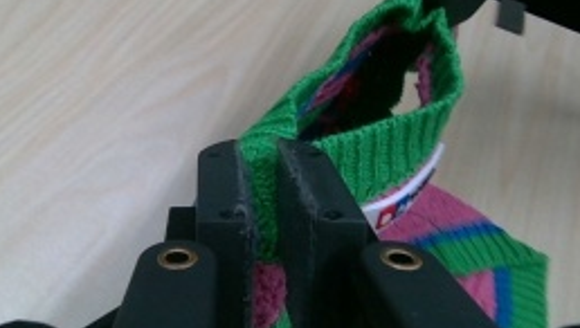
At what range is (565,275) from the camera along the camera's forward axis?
261 millimetres

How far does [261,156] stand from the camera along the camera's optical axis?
10.1 centimetres

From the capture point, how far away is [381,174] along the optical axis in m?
0.131

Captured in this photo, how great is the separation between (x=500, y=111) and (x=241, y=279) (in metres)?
0.291

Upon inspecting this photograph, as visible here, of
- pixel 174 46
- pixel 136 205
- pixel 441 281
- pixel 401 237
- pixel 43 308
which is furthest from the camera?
pixel 174 46

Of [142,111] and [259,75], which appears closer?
[142,111]

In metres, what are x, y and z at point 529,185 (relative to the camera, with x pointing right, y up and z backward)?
(0.131, -0.012, -0.294)

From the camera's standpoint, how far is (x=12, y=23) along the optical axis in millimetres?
268

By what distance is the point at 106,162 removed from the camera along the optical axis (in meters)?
0.229

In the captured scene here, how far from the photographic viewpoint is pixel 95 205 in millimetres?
213

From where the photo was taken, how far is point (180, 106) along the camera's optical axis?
263mm

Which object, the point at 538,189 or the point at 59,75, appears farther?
the point at 538,189

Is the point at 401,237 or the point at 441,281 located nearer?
the point at 441,281

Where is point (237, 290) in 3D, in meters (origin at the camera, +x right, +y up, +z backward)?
(-0.009, -0.020, -0.079)

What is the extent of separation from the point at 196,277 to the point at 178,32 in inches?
10.33

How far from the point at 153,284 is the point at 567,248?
0.263 metres

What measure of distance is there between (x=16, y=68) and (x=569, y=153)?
327 millimetres

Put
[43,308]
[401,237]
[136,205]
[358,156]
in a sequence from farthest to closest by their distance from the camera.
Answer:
1. [401,237]
2. [136,205]
3. [43,308]
4. [358,156]

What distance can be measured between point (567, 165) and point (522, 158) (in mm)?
28

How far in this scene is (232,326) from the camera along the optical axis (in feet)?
0.266

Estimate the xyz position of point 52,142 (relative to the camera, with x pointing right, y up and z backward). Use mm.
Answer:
(-117, 10, -227)

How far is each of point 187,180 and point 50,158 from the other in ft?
0.221

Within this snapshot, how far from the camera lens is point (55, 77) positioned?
0.252 metres
